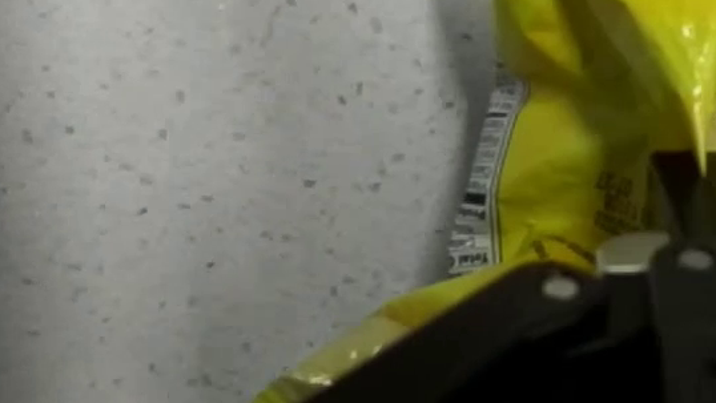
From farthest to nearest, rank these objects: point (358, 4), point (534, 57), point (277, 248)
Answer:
1. point (277, 248)
2. point (358, 4)
3. point (534, 57)

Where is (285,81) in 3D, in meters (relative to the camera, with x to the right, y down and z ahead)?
(-0.018, -0.031, 0.255)

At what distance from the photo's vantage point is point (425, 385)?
0.102 meters

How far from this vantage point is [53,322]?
295 mm

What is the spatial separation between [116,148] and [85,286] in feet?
0.137

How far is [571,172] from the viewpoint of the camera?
0.574 feet

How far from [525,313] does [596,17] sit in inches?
2.69

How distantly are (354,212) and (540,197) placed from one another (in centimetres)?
8.8

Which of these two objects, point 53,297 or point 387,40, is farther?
point 53,297

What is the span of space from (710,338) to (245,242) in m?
0.186

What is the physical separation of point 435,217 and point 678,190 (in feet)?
0.370

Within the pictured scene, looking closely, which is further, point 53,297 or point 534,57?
point 53,297

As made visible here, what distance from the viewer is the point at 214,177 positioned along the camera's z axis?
0.881ft

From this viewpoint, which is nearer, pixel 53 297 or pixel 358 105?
pixel 358 105

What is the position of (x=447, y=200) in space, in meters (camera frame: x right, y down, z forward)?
(0.023, 0.000, 0.251)

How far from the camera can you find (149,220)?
27.8cm

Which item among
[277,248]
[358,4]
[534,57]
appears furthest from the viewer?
[277,248]

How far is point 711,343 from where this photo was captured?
95 millimetres

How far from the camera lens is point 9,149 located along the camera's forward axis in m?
0.283

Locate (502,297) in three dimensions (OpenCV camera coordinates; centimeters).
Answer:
(1.7, 1.1, 11.6)

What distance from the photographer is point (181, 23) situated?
0.259 m

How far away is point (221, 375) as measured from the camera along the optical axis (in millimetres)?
284
